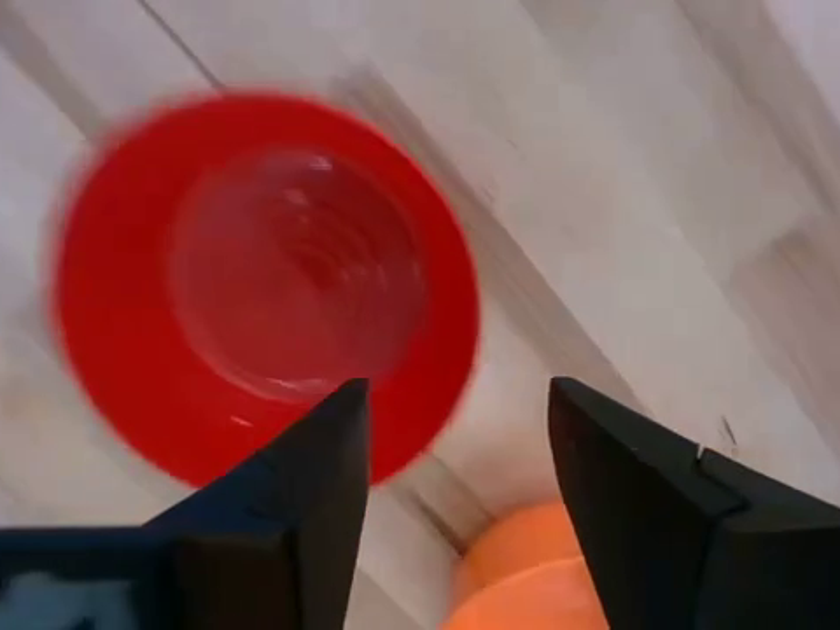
- Should the gripper move to the right or to the left in order to line up with the orange mini bowl at (x=513, y=569)?
- Right.
- What direction should the gripper shift laterally to get farther from the red mini bowl at (x=265, y=279)?
- Right.
- As seen in this image, should the gripper go up or down to move away from the orange mini bowl at (x=513, y=569)?
- Up.
- Going by the picture alone, is the orange mini bowl at (x=513, y=569) up or down from the red mini bowl at (x=265, y=279)? One word.
- Down.
